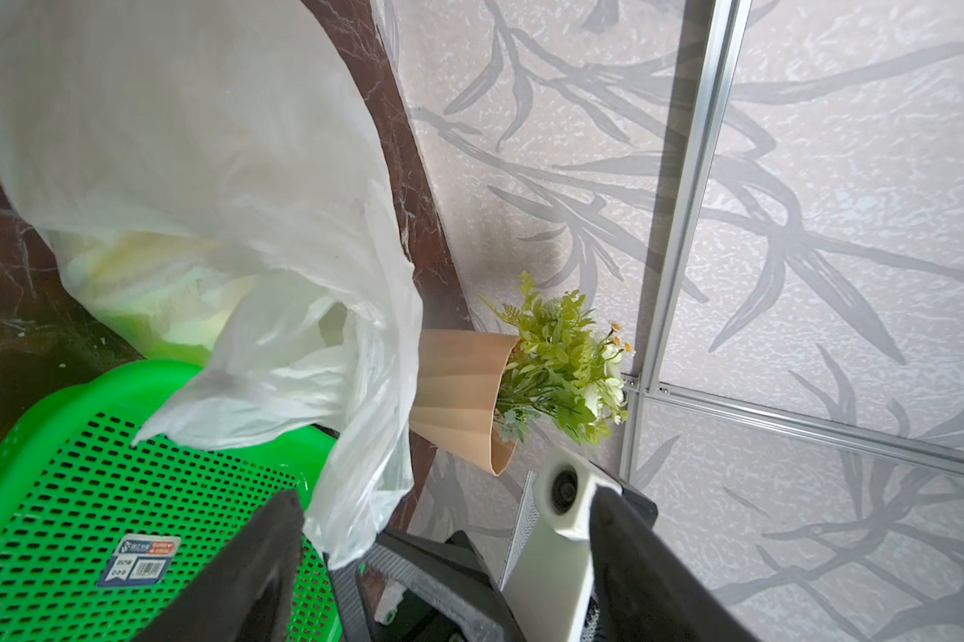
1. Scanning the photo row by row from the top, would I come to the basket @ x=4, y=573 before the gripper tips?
no
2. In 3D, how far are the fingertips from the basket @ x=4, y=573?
roughly 34 centimetres
